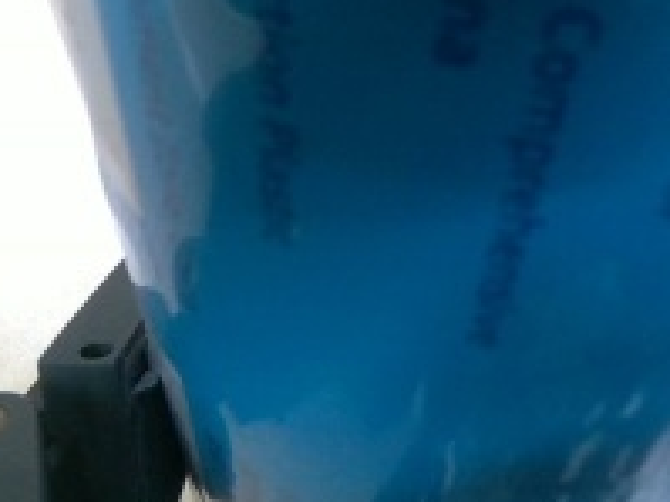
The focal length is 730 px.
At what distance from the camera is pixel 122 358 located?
0.072m

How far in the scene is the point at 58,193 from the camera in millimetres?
204

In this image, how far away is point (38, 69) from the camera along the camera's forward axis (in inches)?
7.87

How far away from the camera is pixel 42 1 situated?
19.9 centimetres

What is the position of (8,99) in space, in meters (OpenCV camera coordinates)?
(-0.088, -0.041, 0.200)

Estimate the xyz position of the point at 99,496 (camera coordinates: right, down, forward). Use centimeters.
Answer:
(-2.3, 2.4, 7.3)

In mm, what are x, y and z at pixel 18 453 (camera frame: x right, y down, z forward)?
(-27, 17, 64)

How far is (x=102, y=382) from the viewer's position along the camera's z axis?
0.227 ft

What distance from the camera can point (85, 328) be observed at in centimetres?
7.6

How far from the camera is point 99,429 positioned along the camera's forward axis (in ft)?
0.232

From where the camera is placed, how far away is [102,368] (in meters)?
0.069

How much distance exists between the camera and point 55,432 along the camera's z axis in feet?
0.234
